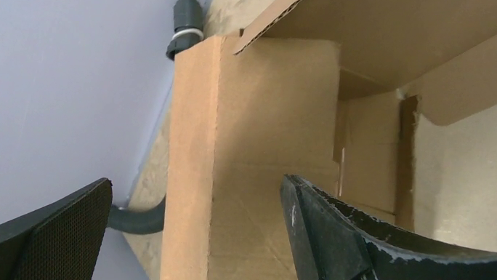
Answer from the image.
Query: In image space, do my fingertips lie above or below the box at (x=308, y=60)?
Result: below
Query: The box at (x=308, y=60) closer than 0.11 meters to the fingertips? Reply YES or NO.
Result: YES
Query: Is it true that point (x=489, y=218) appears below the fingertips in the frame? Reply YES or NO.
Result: YES
